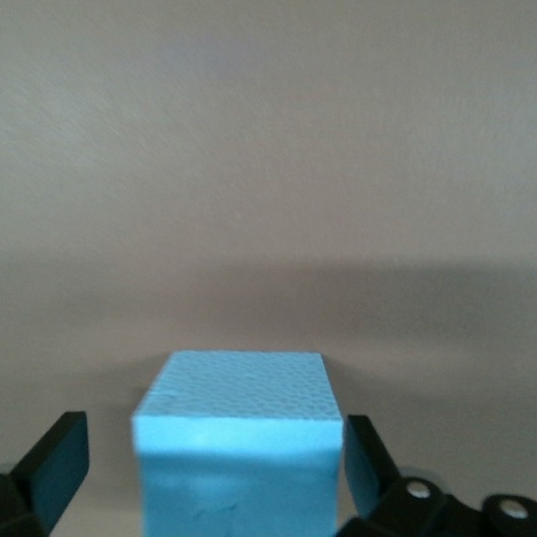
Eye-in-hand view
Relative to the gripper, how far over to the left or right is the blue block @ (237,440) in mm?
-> right by 7 mm
